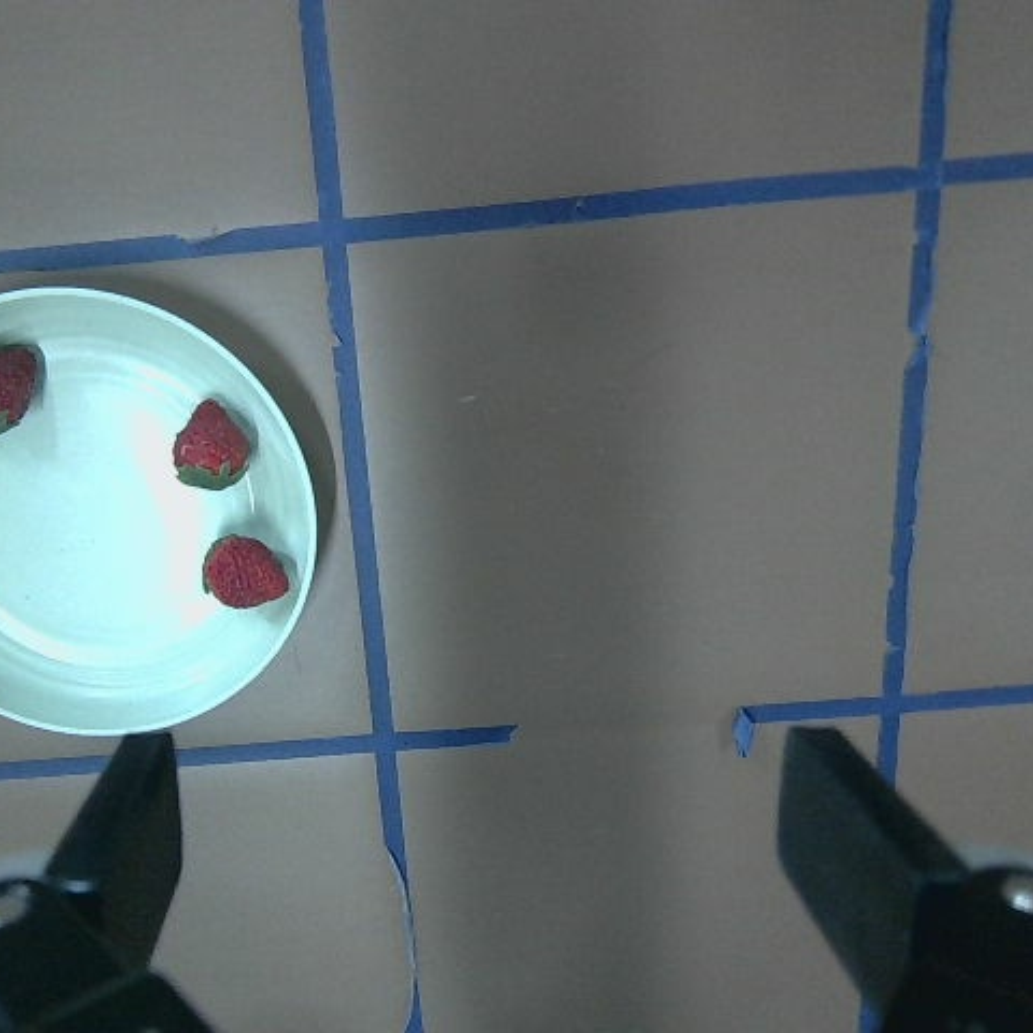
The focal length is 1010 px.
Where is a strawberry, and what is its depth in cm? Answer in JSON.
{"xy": [242, 571], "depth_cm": 41.9}
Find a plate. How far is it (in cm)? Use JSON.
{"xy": [31, 558], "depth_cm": 44.6}
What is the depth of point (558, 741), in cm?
47.7
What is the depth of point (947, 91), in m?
0.39
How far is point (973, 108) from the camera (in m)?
0.39
